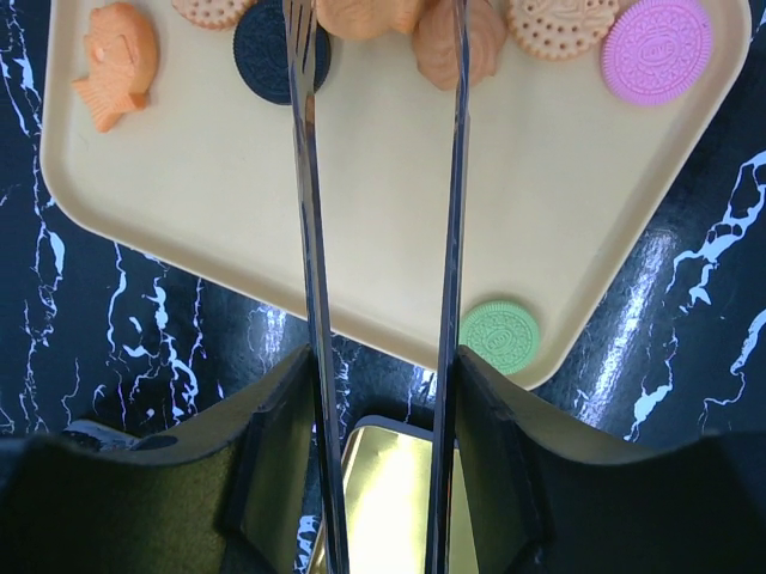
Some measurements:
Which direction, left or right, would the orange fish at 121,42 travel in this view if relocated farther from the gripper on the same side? left
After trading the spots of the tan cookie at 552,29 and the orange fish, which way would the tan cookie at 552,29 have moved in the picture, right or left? left
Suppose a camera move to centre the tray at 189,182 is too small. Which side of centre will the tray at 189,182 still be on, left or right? left
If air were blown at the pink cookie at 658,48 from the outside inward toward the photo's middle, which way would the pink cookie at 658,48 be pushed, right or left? left
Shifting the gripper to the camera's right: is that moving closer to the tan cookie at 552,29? yes
